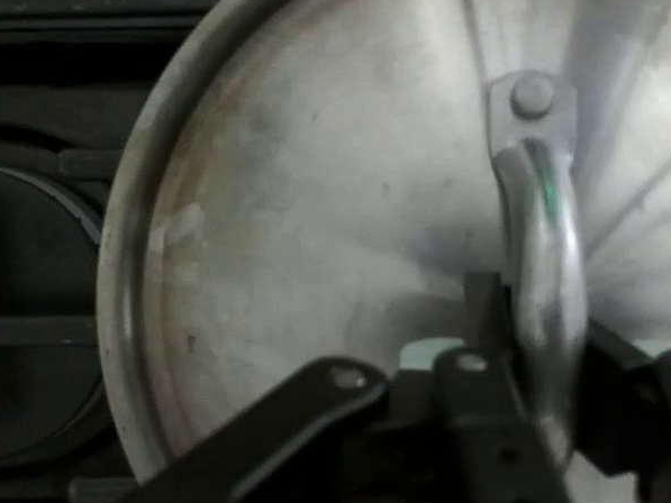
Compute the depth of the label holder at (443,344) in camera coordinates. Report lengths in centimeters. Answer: No label holder in this image.
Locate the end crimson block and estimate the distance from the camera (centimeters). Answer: Not in the image.
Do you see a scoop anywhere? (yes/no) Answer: No.
